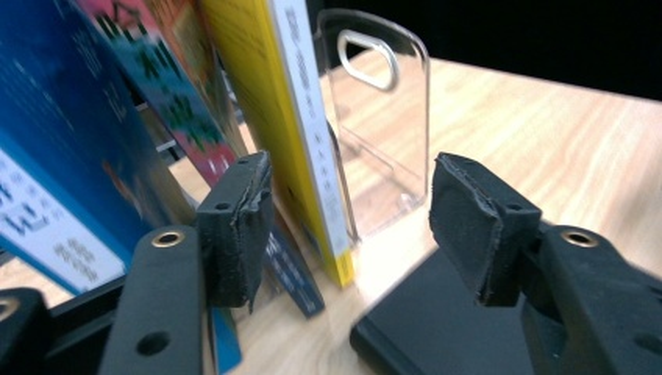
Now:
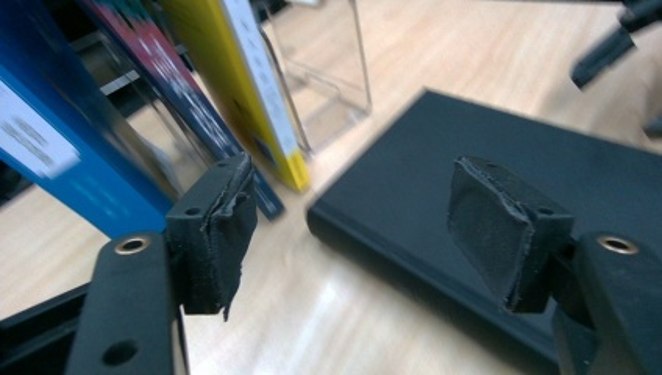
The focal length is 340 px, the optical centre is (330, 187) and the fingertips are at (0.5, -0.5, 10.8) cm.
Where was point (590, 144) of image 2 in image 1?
out of view
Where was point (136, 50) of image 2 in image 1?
[204, 170]
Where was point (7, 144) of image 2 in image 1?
[57, 265]
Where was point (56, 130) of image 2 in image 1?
[103, 245]
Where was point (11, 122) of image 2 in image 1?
[65, 244]
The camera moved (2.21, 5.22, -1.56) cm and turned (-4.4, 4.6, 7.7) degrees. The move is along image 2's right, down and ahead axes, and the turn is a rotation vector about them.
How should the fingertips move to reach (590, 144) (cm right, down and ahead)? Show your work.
In image 1: out of view, so can't triangulate
Estimated depth ≈ 20.9 cm
Right of the camera ≈ 16.2 cm
Down from the camera ≈ -2.7 cm
Offset = (right, down, depth) − fingertips = (16.2, -2.7, 20.9) − (0.5, -0.5, 10.8) = (15.7, -2.2, 10.1) cm
Between the fingers? no
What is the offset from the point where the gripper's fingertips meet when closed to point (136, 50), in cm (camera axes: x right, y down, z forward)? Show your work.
In image 1: (204, 170)
Lens distortion: small
Without the rotation = (204, 170) rotated by (4.4, -4.6, -7.7) degrees = (168, 162)
Parallax in y = 162 − 50 = 112 px
Pixels from centre = 162 − 187 = -25 px
Depth = (focal length × move down − pixels from centre × move ahead) ÷ parallax = (340 × 5.22 − (-25) × (-1.56)) ÷ 112 = (1774.8 − 39) ÷ 112 = 1735.8 ÷ 112 = 15.5 cm
Right of the camera = (x − centre x) × depth ÷ focal length = (136 − 330) × 15.5 ÷ 340 = -8.8 cm
Down from the camera = (y − centre y) × depth ÷ focal length = (50 − 187) × 15.5 ÷ 340 = -6.2 cm
Offset = (right, down, depth) − fingertips = (-8.8, -6.2, 15.5) − (0.5, -0.5, 10.8) = (-9.3, -5.7, 4.7) cm
Between the fingers? no
